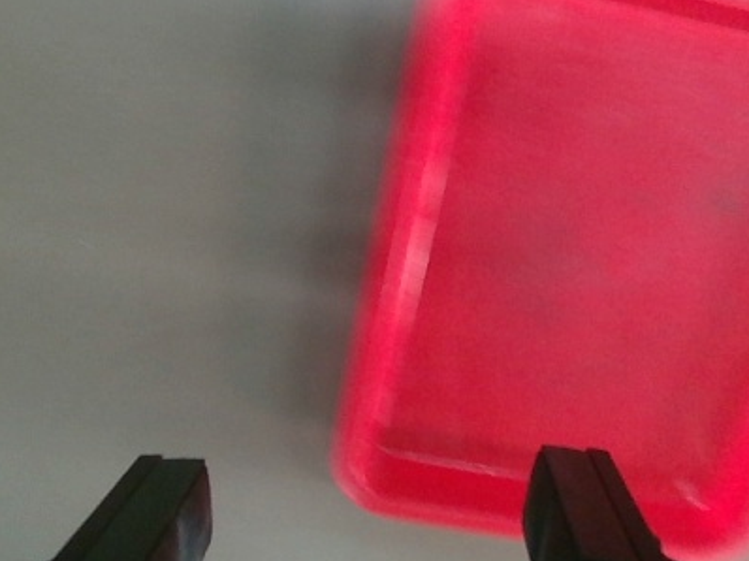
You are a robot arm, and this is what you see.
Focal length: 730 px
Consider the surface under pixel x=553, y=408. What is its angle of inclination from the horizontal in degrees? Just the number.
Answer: 0
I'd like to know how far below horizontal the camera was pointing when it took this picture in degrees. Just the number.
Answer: 64
